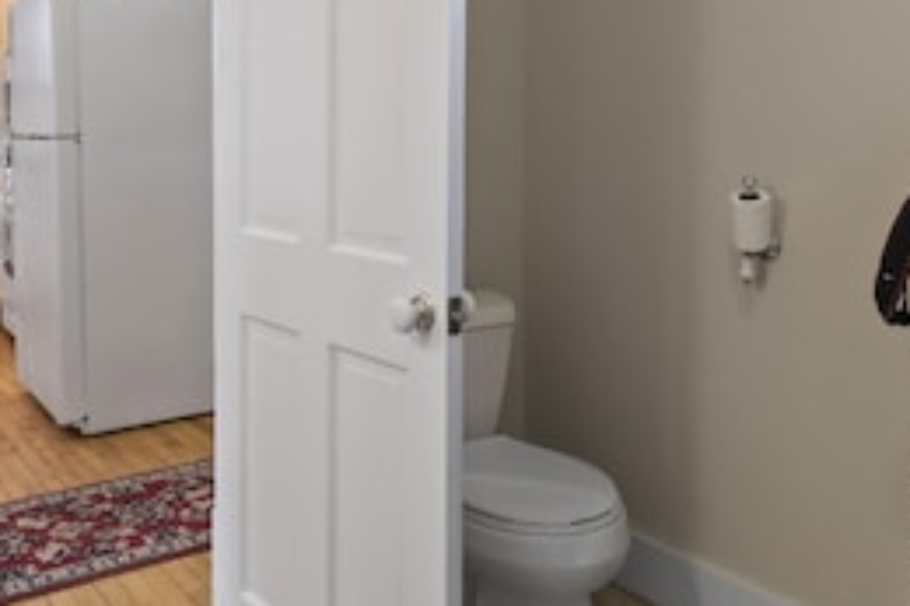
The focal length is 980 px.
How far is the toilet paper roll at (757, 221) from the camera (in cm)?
209.4
